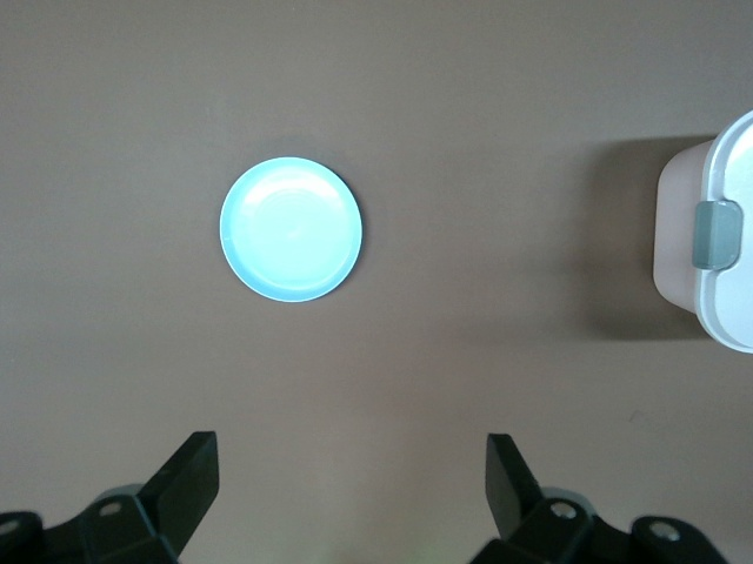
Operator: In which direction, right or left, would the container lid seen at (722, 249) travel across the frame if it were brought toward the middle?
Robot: left
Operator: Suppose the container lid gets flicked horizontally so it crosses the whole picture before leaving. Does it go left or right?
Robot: left
